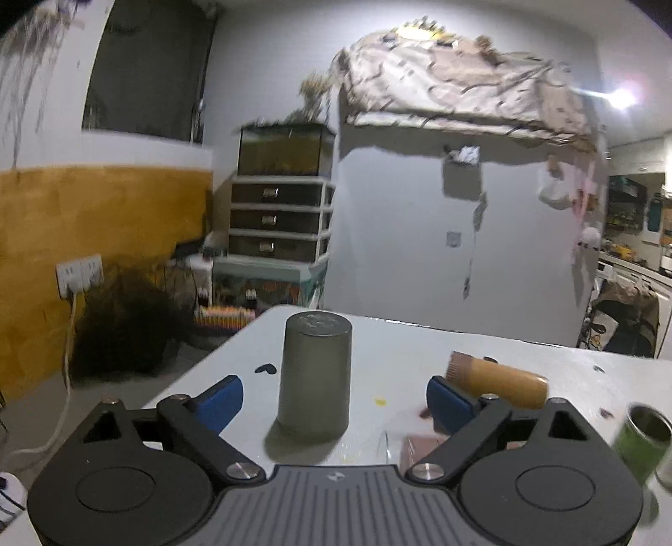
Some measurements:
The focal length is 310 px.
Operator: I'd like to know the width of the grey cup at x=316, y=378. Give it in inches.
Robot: Somewhere near 2.5 in.
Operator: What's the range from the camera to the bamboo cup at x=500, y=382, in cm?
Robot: Looks like 28.0 cm.
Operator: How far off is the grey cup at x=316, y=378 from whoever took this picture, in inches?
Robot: Somewhere near 10.5 in.
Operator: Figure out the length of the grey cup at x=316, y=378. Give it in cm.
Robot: I'd put the grey cup at x=316, y=378 at 12.8 cm.
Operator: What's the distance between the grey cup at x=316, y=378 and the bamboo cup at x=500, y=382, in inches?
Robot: About 7.3 in.
